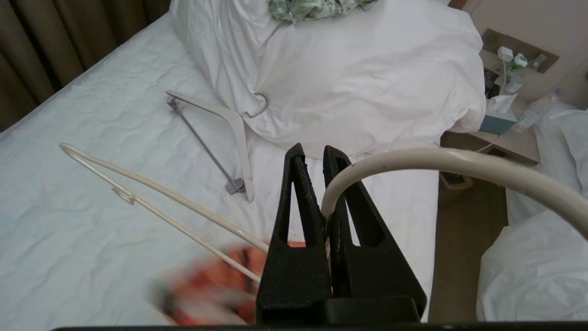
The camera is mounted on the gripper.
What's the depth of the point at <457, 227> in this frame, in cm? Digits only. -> 156.8
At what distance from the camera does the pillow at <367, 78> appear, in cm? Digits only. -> 82.0
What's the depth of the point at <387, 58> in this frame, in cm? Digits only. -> 82.1
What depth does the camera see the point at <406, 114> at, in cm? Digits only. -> 87.4
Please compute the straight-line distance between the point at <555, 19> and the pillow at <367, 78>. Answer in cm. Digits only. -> 109.8
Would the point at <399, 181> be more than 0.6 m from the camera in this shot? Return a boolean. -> True
